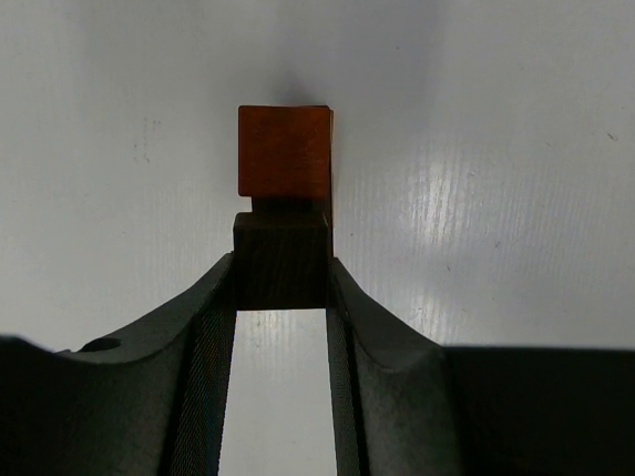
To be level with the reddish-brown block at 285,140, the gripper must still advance 2.7cm.
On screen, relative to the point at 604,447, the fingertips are higher.
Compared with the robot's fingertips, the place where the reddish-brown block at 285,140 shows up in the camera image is higher.
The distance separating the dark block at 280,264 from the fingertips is 0.7cm.
